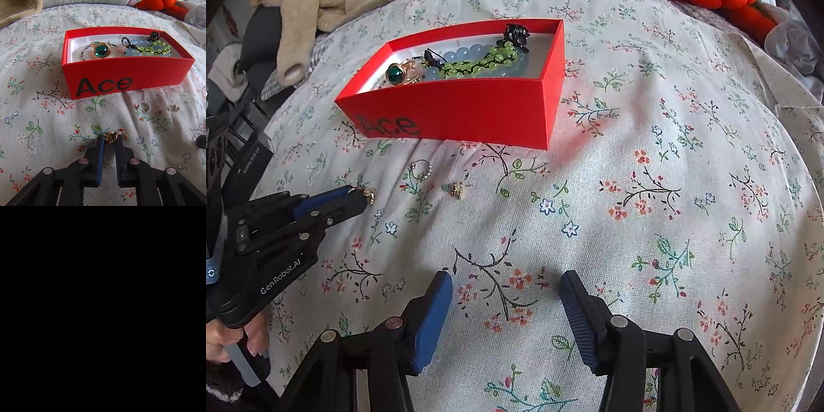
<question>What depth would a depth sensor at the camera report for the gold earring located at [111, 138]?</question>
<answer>Approx. 4.7 in.</answer>
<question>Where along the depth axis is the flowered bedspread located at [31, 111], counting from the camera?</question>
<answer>Approx. 4.9 in.</answer>
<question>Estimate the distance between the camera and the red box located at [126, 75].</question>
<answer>Approx. 5.2 in.</answer>
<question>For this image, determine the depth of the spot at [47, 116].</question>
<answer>Approx. 5.0 in.</answer>
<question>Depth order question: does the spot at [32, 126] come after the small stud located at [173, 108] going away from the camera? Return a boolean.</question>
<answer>False</answer>
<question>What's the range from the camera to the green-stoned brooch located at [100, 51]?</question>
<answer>Approx. 5.3 in.</answer>
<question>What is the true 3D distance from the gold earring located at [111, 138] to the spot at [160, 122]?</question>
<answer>Approx. 2.6 in.</answer>
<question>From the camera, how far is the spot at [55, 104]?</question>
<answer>Approx. 5.4 in.</answer>
